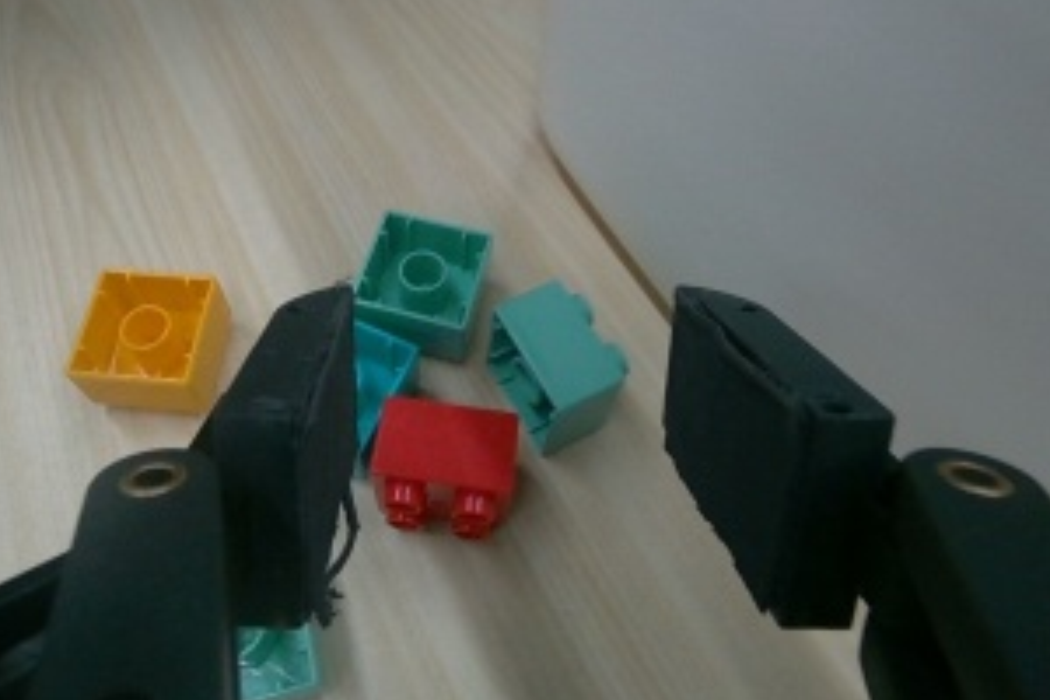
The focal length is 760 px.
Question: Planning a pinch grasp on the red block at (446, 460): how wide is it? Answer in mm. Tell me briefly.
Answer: Edge to edge, the red block at (446, 460) spans 31 mm.

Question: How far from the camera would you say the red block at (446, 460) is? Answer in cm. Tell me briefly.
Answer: In this image, the depth of the red block at (446, 460) is roughly 16.7 cm.

